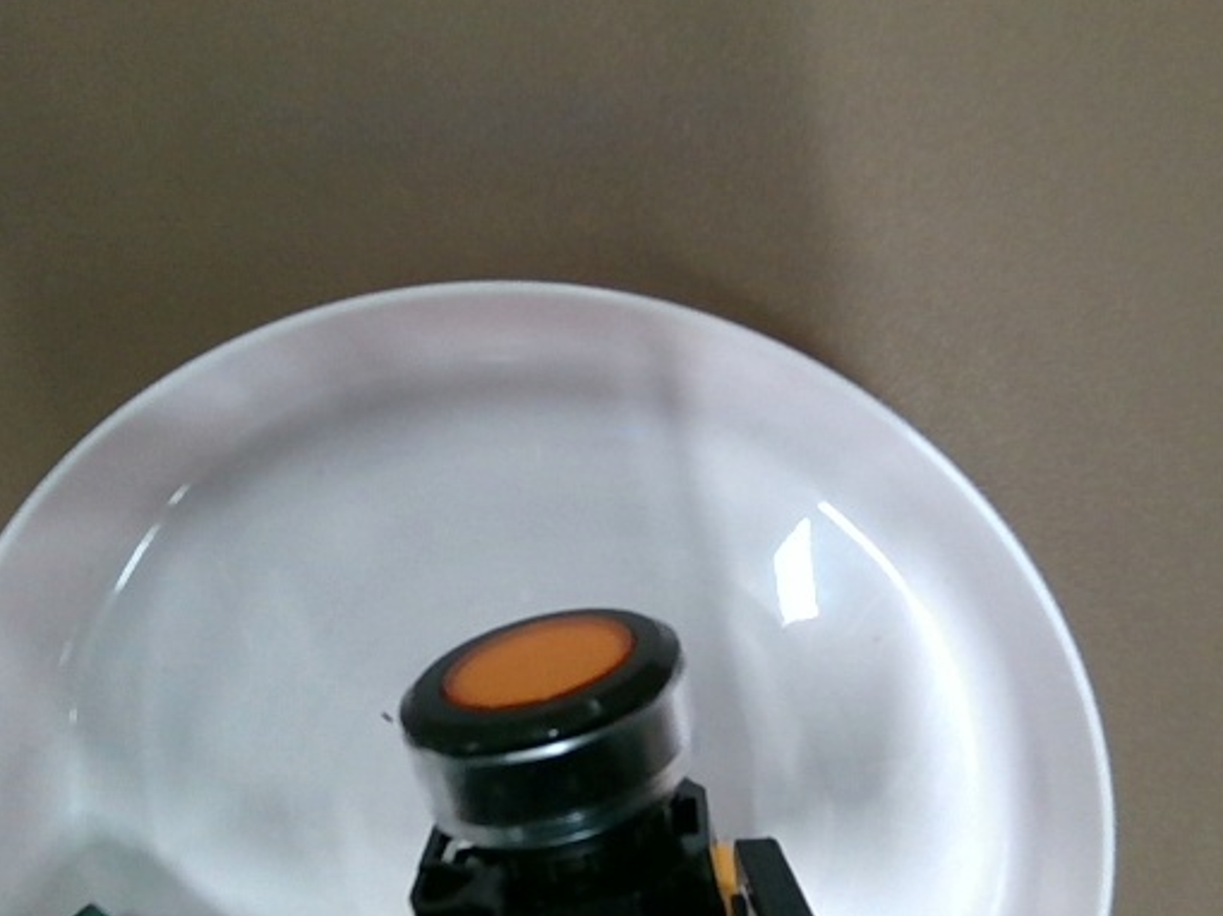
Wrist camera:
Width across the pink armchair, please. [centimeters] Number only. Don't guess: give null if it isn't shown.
null
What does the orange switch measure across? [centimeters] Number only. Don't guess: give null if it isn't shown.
3.4
